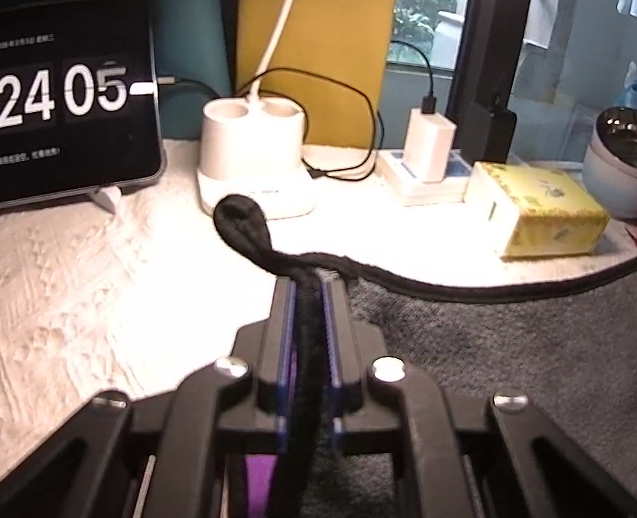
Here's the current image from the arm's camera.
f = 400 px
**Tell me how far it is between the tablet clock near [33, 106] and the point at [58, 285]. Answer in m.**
0.159

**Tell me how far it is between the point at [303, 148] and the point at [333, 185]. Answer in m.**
0.063

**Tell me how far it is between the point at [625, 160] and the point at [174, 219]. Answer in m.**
0.477

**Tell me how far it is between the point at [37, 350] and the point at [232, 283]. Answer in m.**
0.137

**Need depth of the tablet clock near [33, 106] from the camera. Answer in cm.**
25.1

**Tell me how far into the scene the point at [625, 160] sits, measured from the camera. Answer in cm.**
34.3

